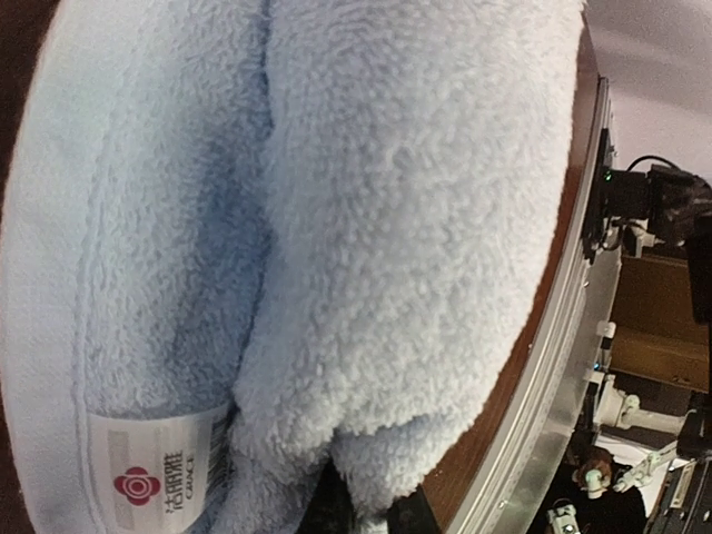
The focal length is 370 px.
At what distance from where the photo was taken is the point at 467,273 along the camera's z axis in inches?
2.50

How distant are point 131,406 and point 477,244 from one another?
7.5 centimetres

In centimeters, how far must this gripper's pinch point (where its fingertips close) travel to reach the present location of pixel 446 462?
13.8

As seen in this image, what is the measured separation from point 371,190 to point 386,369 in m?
0.03

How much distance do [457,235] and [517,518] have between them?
616mm

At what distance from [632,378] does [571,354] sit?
2621 mm

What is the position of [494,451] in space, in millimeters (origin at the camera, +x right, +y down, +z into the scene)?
(108, 144, 277)

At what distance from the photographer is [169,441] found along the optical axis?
71 millimetres

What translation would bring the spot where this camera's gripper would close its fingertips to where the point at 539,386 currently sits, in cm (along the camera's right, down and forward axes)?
(17.4, 5.6, 24.6)

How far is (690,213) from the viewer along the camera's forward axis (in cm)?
30.8

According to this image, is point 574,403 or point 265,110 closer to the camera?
point 265,110

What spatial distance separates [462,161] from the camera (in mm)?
58

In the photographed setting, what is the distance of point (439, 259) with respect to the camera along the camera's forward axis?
62mm

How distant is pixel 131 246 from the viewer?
0.06 m

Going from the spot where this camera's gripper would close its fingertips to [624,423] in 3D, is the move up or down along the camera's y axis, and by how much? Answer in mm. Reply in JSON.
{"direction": "down", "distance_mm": 369}

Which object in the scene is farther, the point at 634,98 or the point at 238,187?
the point at 634,98

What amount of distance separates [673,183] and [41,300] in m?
0.51

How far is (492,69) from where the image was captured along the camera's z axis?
0.05 meters

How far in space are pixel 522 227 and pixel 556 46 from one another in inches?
1.46

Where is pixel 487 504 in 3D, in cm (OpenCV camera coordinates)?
(12.1, 22.3, 31.0)

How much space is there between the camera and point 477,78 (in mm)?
54

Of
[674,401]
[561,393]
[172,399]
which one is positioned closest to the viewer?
[172,399]

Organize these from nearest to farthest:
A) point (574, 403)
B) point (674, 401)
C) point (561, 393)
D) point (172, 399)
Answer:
point (172, 399) < point (561, 393) < point (574, 403) < point (674, 401)

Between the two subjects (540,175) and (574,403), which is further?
(574,403)

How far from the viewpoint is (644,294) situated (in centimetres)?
204.6

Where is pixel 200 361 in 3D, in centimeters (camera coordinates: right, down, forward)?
(-3.6, 1.8, 7.5)

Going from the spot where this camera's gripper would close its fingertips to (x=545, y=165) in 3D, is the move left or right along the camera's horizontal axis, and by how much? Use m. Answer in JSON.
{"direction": "right", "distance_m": 0.032}
